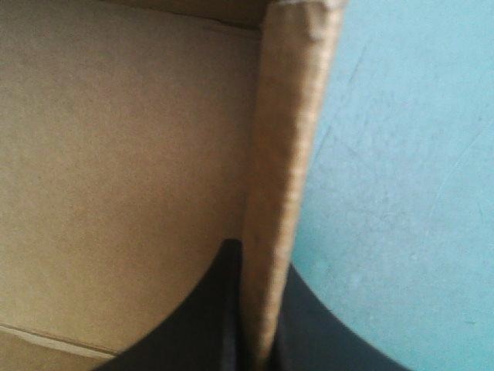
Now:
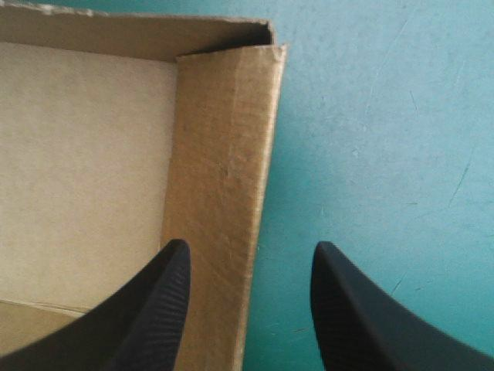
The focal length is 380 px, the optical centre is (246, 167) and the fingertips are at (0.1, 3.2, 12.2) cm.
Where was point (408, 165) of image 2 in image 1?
[469, 279]
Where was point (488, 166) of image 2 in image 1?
out of view
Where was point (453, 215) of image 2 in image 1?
out of view
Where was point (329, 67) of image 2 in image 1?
[397, 163]
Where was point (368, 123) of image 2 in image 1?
[431, 227]
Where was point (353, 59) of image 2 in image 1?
[423, 159]
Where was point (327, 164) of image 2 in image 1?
[383, 263]
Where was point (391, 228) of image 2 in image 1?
[444, 346]
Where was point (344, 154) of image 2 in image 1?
[403, 256]
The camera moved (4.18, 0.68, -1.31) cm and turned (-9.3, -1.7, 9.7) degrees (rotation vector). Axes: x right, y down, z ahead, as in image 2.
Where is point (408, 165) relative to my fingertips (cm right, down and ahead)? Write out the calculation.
In image 1: (469, 279)
Lens distortion: small
Corrected for the turn = (469, 279) rotated by (9.3, 1.7, -9.7) degrees = (489, 177)
Disparity in x = 489 - 408 = 81 px
Pixels from centre = 489 - 246 = 243 px
Depth = (focal length * move right - pixels from centre * move ahead) / disparity = (380 * 4.18 - 243 * (-1.31)) / 81 = (1588.4 - (-318.33)) / 81 = 1906.73 / 81 = 23.5 cm
Right of the camera = (x - centre x) * depth / focal length = (408 - 246) * 23.5 / 380 = 10.0 cm
Down from the camera = (y - centre y) * depth / focal length = (165 - 167) * 23.5 / 380 = -0.1 cm
From the fingertips = (right, down, depth) - fingertips = (10.0, -0.1, 23.5) - (0.1, 3.2, 12.2) = (9.9, -3.3, 11.3) cm
Between the fingers? no
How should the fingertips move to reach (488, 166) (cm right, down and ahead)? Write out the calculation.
In image 1: out of view, so can't triangulate
Estimated depth ≈ 23.7 cm
Right of the camera ≈ 14.9 cm
Down from the camera ≈ -0.1 cm
From the fingertips = (right, down, depth) - fingertips = (14.9, -0.1, 23.7) - (0.1, 3.2, 12.2) = (14.8, -3.3, 11.5) cm
Between the fingers? no
